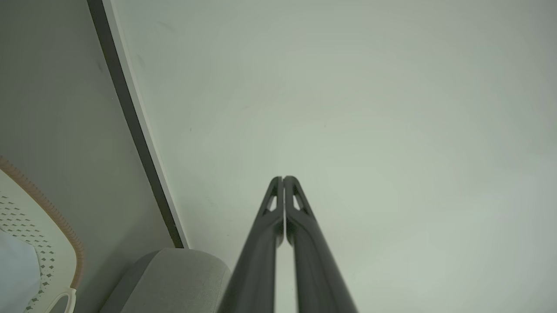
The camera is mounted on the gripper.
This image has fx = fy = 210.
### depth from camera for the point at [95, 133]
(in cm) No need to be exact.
Approx. 54 cm

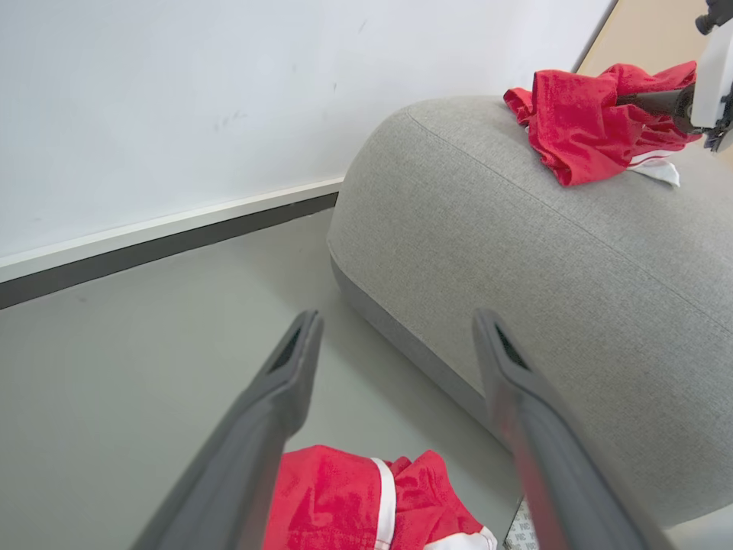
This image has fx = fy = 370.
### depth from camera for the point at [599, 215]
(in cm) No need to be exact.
Approx. 35 cm

